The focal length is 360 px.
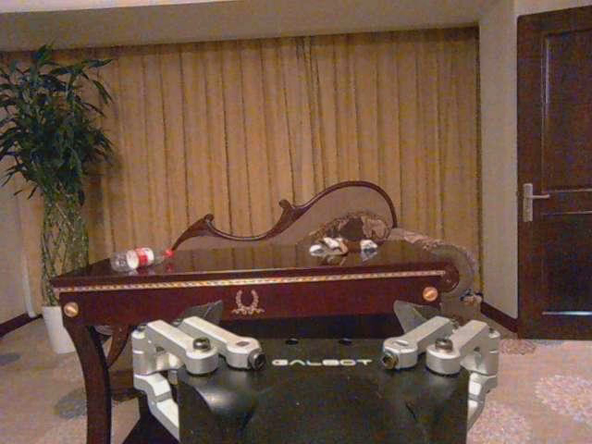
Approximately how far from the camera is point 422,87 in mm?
3126

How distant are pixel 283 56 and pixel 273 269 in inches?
100.90

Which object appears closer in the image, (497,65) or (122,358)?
(122,358)

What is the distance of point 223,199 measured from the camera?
3202mm

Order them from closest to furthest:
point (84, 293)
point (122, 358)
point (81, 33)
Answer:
1. point (84, 293)
2. point (122, 358)
3. point (81, 33)

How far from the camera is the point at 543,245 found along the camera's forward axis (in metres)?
2.267

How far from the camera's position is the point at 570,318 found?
2.268 metres

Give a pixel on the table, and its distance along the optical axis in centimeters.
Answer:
[251,282], 106.8 centimeters

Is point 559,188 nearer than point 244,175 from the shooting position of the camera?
Yes

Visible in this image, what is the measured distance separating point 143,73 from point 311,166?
1.657m

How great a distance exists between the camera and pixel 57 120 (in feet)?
7.945

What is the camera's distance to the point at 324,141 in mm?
3152

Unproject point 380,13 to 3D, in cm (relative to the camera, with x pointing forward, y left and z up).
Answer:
(263.9, -65.2, 155.4)

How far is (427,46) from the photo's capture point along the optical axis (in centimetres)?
310.5

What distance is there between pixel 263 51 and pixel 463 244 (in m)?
2.435

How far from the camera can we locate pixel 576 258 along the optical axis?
2234 mm

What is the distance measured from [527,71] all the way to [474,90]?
97.3 cm

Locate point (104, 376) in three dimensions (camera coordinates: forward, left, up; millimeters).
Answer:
(1172, 614, -495)
